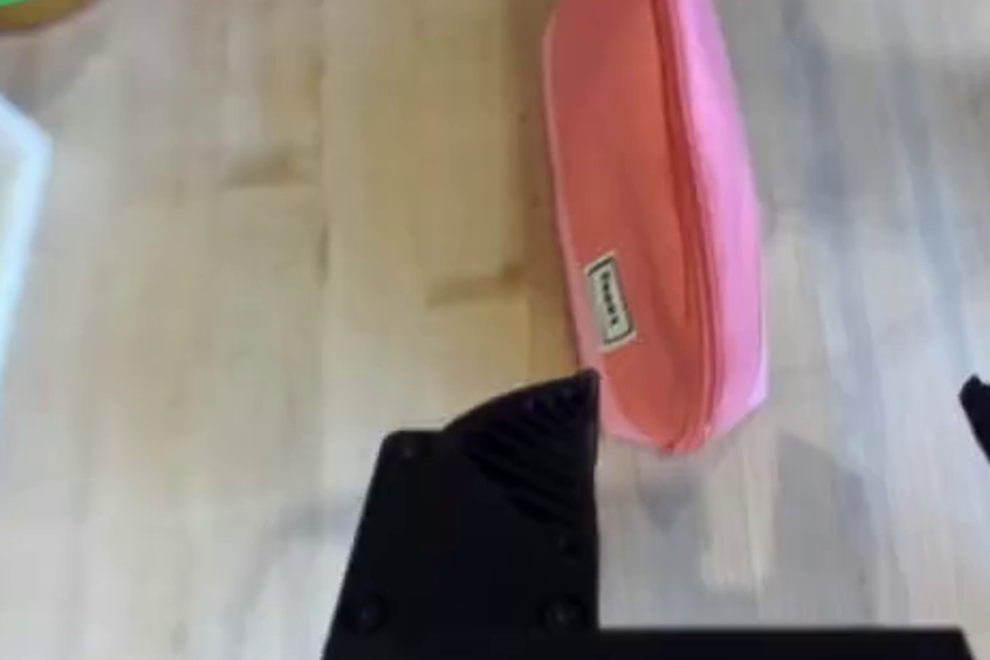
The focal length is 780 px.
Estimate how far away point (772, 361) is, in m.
0.363
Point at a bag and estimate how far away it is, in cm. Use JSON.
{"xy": [646, 129], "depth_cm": 28.6}
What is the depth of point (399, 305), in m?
0.355
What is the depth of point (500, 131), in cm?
38.3
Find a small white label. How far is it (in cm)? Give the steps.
Position in the image: (603, 277)
Endpoints: (596, 259), (620, 346)
Size in the image = √((620 - 596)² + (346 - 259)²) = 90 px
Actual size ≈ 3.7 cm
Depth = focal length × actual size / size in the image = 780 × 3.7 / 90 = 32.1 cm
